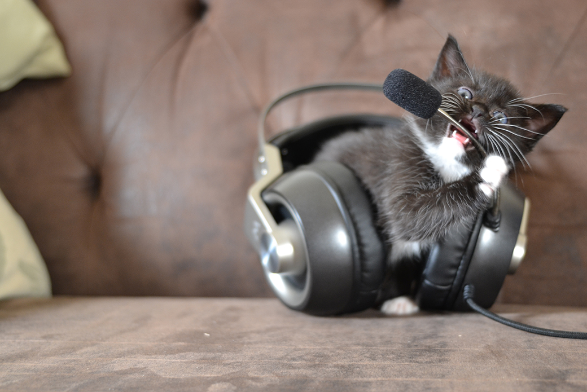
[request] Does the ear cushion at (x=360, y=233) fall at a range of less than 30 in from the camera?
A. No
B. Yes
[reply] B. Yes
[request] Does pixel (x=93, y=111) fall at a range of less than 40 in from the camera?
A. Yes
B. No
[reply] A. Yes
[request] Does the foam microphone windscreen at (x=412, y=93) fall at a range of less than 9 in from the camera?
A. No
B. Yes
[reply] A. No
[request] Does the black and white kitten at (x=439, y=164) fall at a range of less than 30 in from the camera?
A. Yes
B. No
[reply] A. Yes
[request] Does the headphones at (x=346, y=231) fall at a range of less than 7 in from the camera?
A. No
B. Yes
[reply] A. No
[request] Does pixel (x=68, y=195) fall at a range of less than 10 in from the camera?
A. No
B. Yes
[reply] A. No
